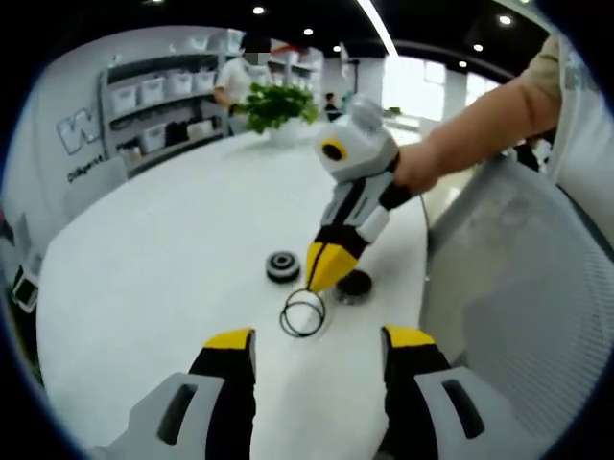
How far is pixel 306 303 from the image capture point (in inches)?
8.54

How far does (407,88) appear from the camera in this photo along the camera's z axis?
356.1 centimetres

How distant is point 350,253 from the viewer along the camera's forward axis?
17.8cm

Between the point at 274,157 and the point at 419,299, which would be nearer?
the point at 419,299

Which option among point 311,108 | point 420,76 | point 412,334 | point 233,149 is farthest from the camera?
point 420,76

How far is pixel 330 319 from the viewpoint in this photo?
0.658 feet

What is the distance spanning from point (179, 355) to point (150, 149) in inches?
91.44

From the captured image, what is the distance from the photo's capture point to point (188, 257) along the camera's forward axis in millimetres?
270

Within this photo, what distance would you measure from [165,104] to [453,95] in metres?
5.53

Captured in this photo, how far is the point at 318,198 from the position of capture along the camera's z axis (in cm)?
41.3

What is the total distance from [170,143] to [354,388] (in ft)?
8.14

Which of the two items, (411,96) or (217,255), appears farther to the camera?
(411,96)

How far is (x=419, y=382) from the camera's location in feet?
0.17

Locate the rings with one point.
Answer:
(302, 314)

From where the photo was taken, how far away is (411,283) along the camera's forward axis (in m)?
0.23

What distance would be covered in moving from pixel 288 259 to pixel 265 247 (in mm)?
63

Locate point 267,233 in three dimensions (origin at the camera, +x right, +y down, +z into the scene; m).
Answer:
(-0.075, -0.004, 0.319)

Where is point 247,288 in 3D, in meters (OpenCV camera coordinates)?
(-0.081, 0.064, 0.231)
